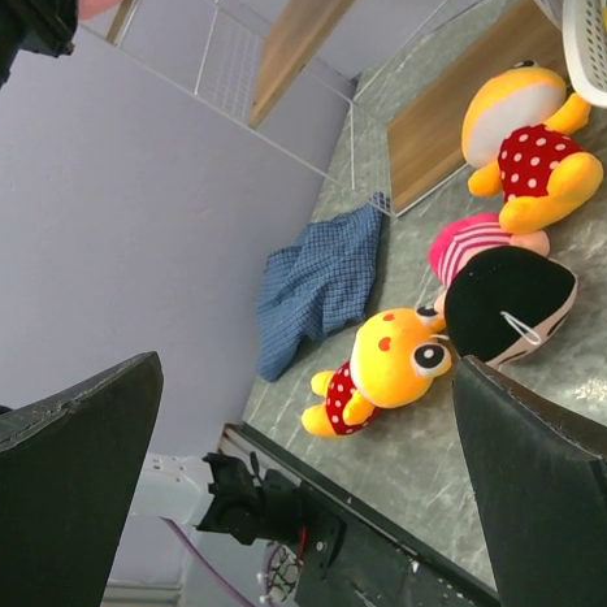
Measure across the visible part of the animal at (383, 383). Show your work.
Physical size ≈ 7.8 cm
Edge pixels: (352, 351), (404, 404)
Apparent size = √((404 − 352)² + (404 − 351)²) = 74 px
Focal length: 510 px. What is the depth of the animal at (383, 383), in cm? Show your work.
Distance from the camera = focal length × physical size ÷ apparent size = 510 × 7.8 ÷ 74 = 53.8 cm
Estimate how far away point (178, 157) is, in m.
0.860
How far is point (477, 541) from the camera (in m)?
0.457
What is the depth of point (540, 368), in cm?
46.4
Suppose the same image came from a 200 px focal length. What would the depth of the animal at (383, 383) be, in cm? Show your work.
Distance from the camera = focal length × physical size ÷ apparent size = 200 × 7.8 ÷ 74 = 21.1 cm
